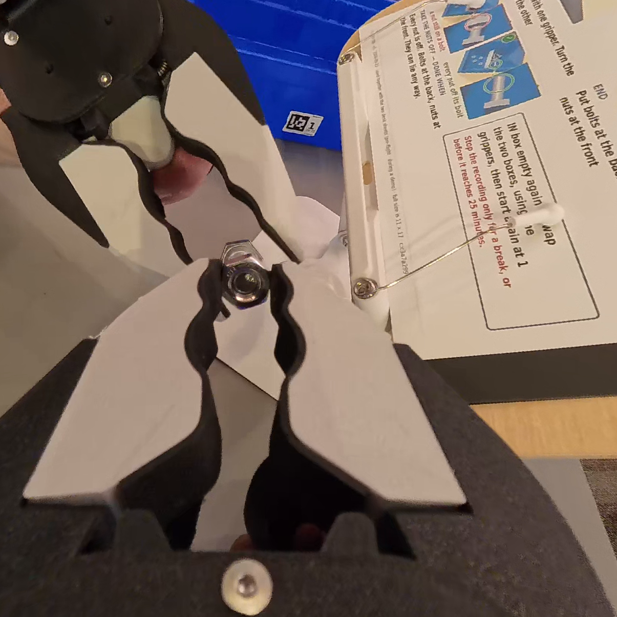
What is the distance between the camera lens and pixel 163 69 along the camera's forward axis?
162 millimetres

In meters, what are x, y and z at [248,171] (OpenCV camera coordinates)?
(-0.026, -0.054, 0.161)

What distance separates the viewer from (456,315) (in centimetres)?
20.8

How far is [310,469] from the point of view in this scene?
0.07m

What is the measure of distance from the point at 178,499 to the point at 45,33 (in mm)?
185

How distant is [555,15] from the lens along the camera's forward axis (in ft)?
0.88

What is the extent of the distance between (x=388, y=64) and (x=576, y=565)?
0.32 m

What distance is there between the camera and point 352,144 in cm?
25.8

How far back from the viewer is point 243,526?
0.991 feet

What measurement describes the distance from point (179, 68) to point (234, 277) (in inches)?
3.68

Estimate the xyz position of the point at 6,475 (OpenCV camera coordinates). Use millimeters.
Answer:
(-47, 26, 58)

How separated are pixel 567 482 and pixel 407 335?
345 mm

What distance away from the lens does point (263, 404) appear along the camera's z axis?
350 millimetres

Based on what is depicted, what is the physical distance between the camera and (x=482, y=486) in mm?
71

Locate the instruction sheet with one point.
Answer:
(603, 183)
